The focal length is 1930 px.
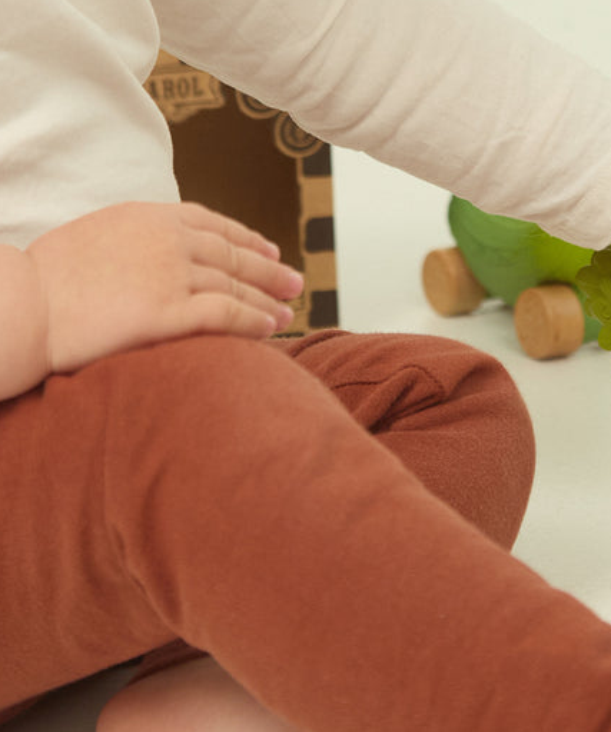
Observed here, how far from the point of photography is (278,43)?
3.60 feet

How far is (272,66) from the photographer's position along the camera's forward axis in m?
1.11

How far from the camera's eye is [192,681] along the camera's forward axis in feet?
2.85

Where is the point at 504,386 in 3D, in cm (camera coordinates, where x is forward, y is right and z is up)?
(102, 11, -1)

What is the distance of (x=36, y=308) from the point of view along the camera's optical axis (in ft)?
2.63

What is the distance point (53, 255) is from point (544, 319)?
60cm

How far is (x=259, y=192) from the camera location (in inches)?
54.6

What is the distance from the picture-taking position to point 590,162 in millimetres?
1071

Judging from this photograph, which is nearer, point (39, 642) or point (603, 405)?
point (39, 642)

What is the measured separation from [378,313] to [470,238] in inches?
4.0

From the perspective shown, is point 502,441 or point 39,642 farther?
point 502,441

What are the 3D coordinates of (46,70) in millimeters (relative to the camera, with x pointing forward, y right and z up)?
(910, -121, 139)

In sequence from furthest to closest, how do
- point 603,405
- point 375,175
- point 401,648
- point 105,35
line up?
point 375,175 > point 603,405 > point 105,35 > point 401,648

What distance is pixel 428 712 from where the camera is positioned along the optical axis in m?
0.70

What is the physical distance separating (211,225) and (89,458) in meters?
0.12

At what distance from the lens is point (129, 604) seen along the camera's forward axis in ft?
2.63

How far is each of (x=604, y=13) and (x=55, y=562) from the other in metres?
1.32

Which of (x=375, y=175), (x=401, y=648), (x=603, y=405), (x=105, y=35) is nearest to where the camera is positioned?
(x=401, y=648)

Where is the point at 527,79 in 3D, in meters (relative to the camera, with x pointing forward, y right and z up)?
(1.08, 0.13, 0.16)

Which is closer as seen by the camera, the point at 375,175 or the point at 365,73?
the point at 365,73

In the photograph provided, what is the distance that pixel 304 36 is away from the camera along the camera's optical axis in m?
1.09

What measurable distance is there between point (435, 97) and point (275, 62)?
0.31 ft

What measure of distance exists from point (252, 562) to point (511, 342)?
2.30 ft
